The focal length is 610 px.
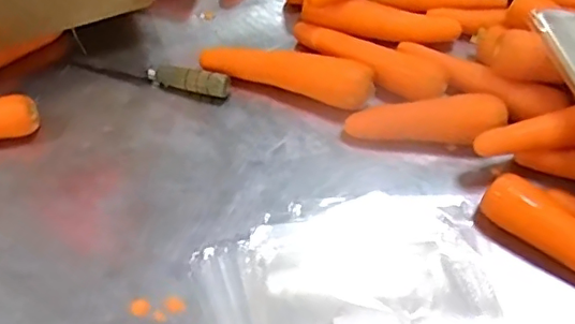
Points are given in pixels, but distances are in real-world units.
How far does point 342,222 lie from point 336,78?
0.524 feet

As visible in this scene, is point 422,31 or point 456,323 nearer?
point 456,323

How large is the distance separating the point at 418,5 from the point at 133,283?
0.47 m

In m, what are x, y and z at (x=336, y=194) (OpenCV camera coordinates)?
(0.051, 0.034, 0.640)

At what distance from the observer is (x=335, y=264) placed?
0.57 m

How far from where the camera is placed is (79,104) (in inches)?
27.69

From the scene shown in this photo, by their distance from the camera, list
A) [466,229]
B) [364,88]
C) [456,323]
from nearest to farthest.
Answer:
1. [456,323]
2. [466,229]
3. [364,88]

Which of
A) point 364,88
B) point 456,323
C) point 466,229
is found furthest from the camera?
point 364,88

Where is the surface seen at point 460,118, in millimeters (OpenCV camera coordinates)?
(182, -46, 641)

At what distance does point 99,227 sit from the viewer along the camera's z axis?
0.62 meters

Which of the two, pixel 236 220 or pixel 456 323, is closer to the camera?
pixel 456 323

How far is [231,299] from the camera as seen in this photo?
57.0 centimetres

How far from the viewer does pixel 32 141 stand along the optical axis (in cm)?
67.7

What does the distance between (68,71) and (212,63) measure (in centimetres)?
18.0

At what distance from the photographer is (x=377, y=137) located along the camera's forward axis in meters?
0.67

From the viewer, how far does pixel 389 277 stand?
0.56 m

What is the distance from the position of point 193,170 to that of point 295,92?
143 millimetres

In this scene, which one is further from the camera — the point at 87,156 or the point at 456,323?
the point at 87,156

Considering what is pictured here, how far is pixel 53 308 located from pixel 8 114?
216 millimetres

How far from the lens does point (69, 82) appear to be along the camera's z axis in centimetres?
72.0

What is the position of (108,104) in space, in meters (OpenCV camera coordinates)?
(-0.205, -0.066, 0.700)

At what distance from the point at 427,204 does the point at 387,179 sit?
5.0 centimetres

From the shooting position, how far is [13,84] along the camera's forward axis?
2.355 feet
